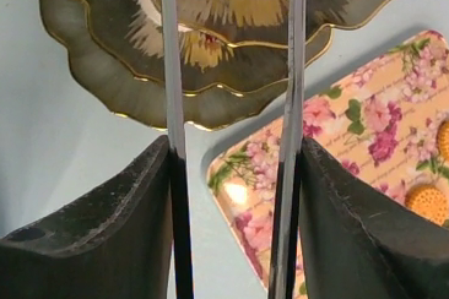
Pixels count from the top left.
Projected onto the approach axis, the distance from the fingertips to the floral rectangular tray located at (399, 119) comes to 21.4 cm.
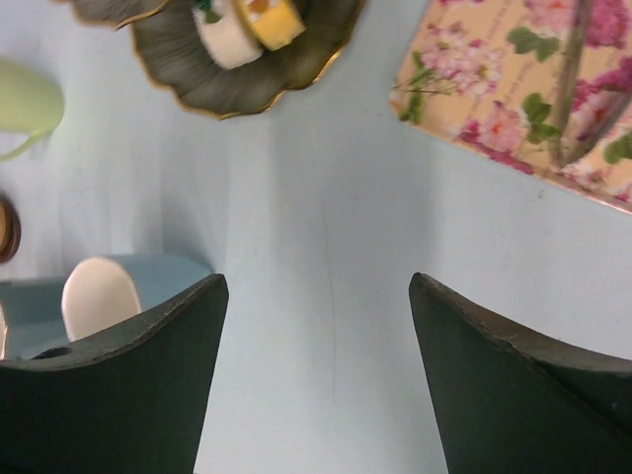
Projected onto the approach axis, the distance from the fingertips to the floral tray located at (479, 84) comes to 19.3 cm.
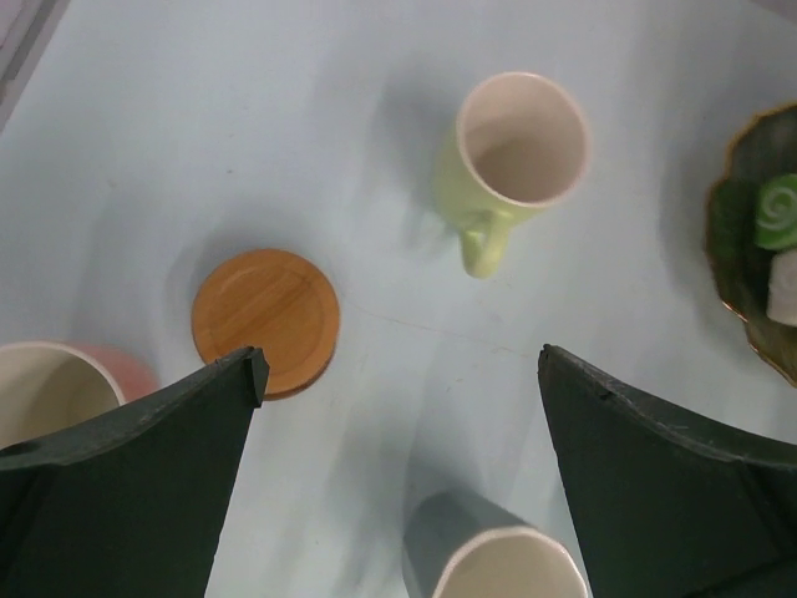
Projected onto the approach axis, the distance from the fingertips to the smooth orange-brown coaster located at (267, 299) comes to 11.5 cm.
